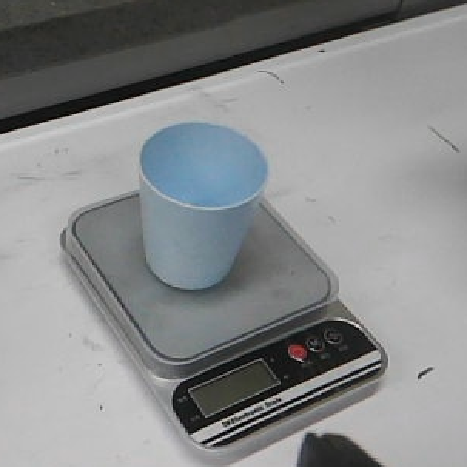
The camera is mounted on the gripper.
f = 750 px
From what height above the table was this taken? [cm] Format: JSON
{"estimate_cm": 39.2}
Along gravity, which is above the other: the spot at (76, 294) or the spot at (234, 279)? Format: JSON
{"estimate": "spot at (234, 279)"}
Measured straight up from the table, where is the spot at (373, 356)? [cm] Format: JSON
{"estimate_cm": 2.1}
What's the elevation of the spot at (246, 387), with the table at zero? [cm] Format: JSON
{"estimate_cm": 2.2}
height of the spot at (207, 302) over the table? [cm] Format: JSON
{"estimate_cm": 3.7}
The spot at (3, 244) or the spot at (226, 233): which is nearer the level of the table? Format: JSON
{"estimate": "spot at (3, 244)"}
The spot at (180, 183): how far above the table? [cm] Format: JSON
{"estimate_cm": 8.5}
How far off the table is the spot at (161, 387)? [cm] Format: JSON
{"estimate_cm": 2.0}
